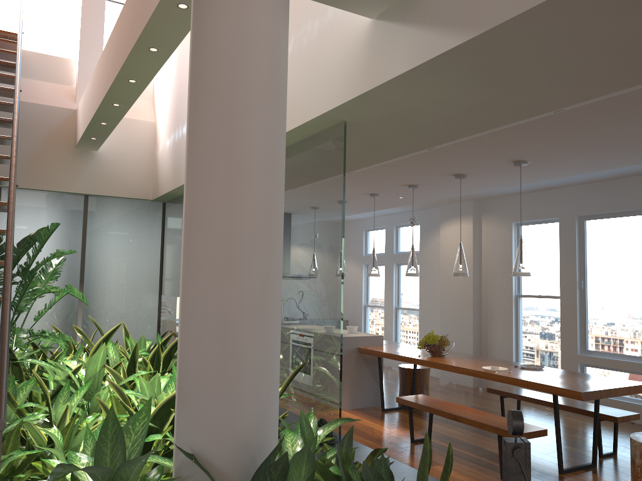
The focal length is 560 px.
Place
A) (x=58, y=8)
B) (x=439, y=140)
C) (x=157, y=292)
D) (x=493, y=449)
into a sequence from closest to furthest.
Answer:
1. (x=439, y=140)
2. (x=493, y=449)
3. (x=157, y=292)
4. (x=58, y=8)

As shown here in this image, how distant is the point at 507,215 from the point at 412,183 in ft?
7.94

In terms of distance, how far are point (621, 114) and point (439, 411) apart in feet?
8.93

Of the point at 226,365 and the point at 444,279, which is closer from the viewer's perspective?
the point at 226,365

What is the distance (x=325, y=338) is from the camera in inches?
113

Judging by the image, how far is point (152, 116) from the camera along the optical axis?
586cm

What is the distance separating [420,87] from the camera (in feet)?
7.66

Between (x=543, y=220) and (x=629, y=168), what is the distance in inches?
61.6

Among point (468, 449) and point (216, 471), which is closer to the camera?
point (216, 471)

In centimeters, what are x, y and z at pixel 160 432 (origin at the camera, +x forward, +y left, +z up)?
(252, 73, -87)

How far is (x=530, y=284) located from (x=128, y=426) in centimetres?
660

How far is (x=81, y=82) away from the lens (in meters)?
5.54

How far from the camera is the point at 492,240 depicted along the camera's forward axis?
313 inches

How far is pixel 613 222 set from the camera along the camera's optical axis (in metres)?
6.47

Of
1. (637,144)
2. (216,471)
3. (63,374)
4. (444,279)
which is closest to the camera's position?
(216,471)

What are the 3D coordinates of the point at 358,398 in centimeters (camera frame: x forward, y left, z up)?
(647, -43, -184)

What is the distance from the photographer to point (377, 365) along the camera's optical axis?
21.8 ft

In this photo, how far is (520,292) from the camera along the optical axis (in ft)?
24.9

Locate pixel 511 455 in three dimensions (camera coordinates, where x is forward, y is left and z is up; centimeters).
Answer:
(225, -77, -87)

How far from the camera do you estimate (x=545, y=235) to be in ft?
24.0

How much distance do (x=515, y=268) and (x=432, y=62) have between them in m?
3.06

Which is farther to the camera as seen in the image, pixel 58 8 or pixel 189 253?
pixel 58 8

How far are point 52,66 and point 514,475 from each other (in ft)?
18.0
